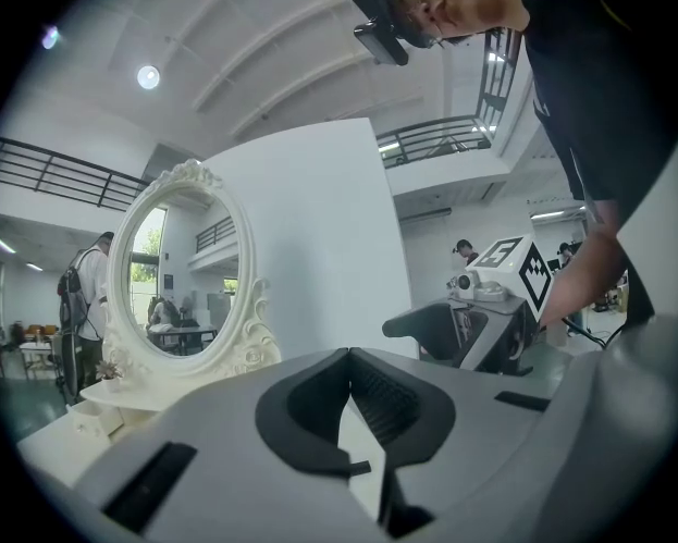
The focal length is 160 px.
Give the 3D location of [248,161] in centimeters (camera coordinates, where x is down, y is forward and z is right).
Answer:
(-90.8, 111.7, -75.3)

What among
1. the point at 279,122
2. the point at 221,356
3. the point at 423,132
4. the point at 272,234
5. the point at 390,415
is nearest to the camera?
the point at 390,415

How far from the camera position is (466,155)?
1739 millimetres

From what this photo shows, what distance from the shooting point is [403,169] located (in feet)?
7.016

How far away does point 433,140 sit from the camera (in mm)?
2110

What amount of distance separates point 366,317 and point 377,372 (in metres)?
0.583

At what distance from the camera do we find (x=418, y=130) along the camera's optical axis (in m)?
2.185

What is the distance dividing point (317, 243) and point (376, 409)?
2.372 ft

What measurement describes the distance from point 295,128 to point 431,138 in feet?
8.336

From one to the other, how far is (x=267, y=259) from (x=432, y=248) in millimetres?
3055

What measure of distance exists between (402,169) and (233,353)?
2793 mm

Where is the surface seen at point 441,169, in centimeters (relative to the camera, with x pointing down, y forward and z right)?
(-149.0, 191.1, 147.4)

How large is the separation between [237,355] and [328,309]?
39.3cm

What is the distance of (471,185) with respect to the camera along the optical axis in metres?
1.908

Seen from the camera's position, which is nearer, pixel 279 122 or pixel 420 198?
pixel 420 198

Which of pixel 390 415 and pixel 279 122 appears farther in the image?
pixel 279 122

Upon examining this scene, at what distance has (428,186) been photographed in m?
1.985

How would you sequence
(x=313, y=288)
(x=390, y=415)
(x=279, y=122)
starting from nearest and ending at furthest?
(x=390, y=415), (x=313, y=288), (x=279, y=122)

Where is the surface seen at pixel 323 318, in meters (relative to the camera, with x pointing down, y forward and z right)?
(0.206, 0.707, -0.068)

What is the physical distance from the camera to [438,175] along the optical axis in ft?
6.356

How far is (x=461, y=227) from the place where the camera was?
8.858ft

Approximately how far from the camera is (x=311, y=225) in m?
0.776

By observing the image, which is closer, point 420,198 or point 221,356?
point 221,356
